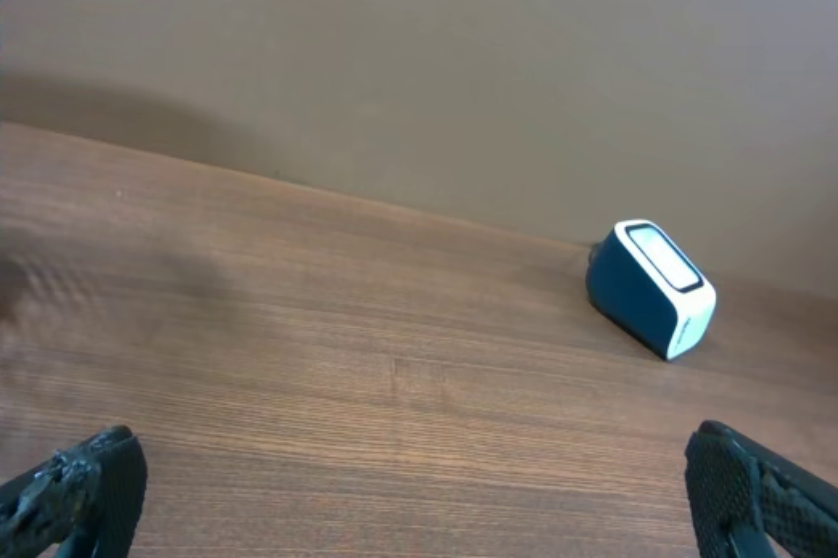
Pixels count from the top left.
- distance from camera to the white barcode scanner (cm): 48.4
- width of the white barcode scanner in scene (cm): 13.1
